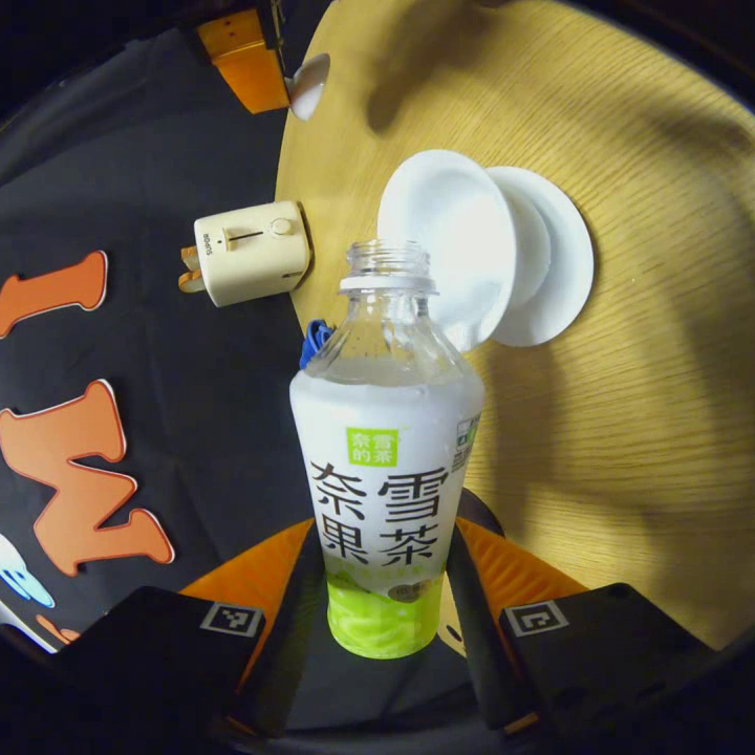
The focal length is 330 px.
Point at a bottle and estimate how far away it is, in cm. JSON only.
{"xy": [387, 389], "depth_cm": 8.4}
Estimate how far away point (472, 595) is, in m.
0.082
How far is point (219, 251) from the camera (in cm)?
39.8
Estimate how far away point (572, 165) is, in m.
0.103
